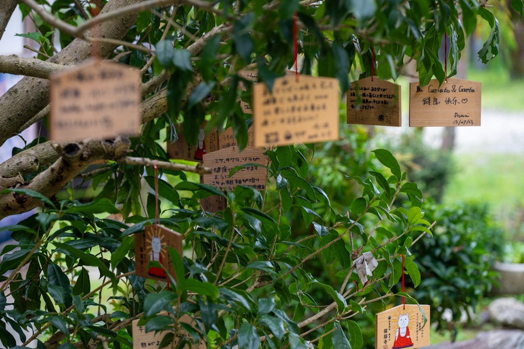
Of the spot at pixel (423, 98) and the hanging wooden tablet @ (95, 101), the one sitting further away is the spot at pixel (423, 98).
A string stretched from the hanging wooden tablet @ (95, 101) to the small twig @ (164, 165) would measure 7.2 inches.
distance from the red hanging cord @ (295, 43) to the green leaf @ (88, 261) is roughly 18.2 inches
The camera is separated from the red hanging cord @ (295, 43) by 44.5 inches.
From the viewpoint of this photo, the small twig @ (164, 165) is 47.6 inches away.
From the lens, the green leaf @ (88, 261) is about 50.2 inches away.
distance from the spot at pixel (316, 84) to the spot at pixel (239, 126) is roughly 4.8 inches
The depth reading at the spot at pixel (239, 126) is 45.0 inches.
